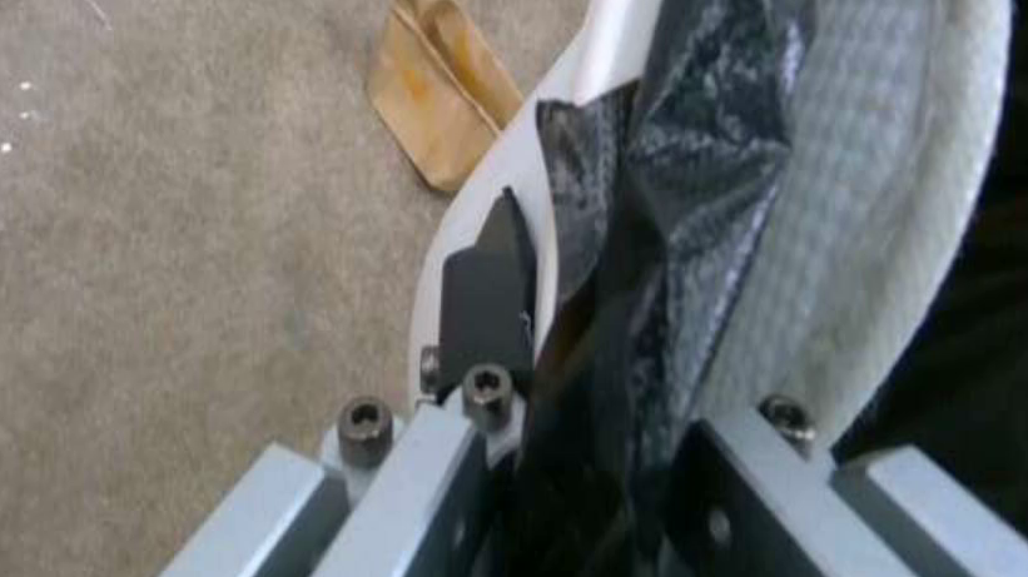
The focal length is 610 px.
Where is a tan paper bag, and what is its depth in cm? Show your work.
Position in the image: (436, 89)
Opposite edges: (383, 121), (488, 49)
Size in pixels = √((488 - 383)² + (121 - 49)²) = 127 px
Real size ≈ 12.2 cm
Distance = focal length · real size / size in pixels = 610 · 12.2 / 127 = 58.6 cm
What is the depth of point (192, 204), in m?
0.484
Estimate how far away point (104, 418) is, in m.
0.391
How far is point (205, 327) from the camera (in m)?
0.446
